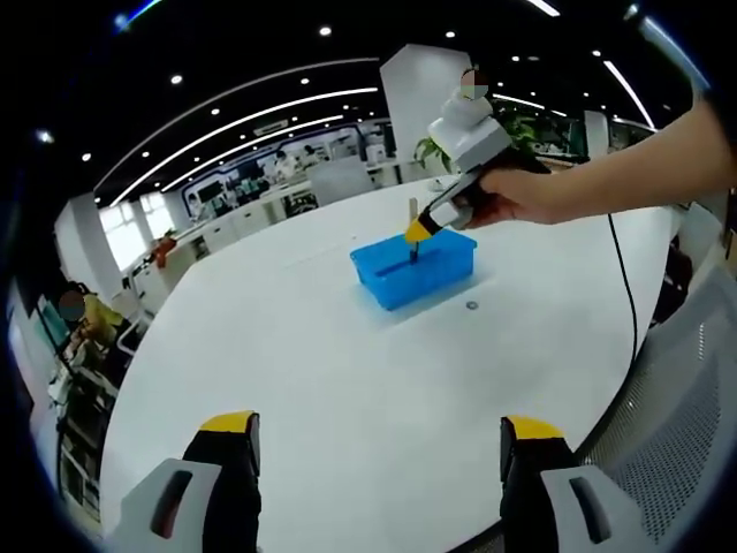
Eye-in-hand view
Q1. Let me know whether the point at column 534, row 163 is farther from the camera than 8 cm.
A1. yes

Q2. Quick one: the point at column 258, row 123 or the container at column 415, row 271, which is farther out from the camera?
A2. The point at column 258, row 123, it's more distant.

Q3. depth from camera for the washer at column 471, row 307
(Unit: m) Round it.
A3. Depth: 0.30 m.

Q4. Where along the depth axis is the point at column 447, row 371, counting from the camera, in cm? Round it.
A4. Somewhere near 23 cm.

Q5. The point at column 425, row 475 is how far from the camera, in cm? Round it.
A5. Approximately 15 cm.

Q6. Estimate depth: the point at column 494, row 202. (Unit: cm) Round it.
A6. I'd say 24 cm.

